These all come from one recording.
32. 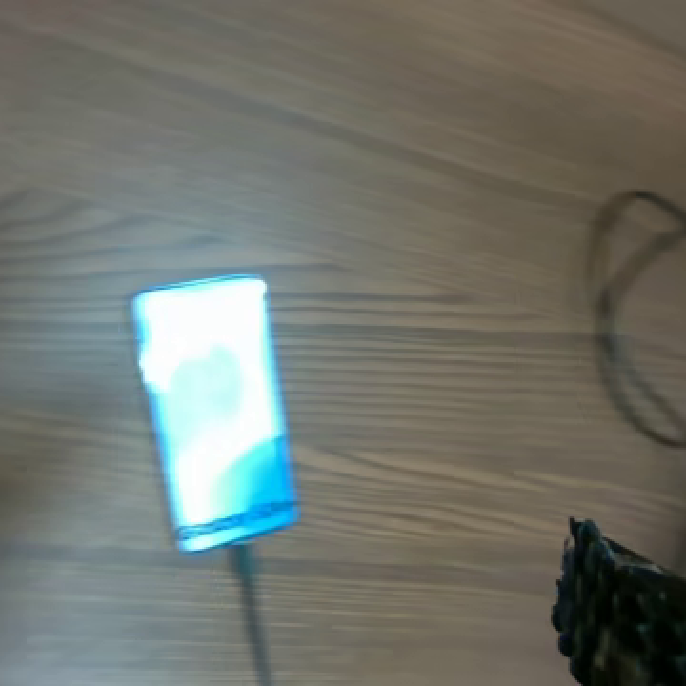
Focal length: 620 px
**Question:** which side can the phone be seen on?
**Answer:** left

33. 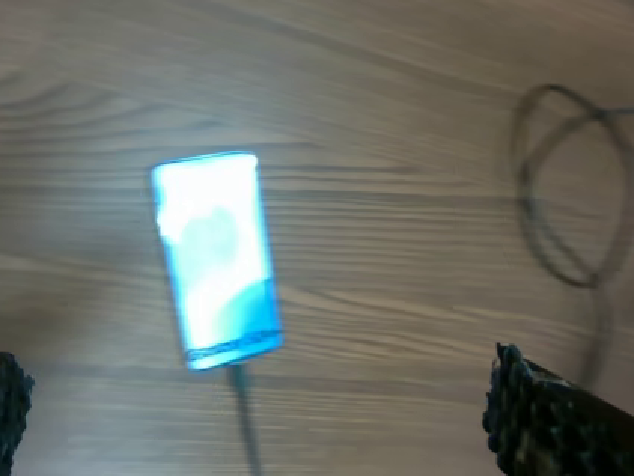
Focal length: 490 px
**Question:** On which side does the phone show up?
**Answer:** left

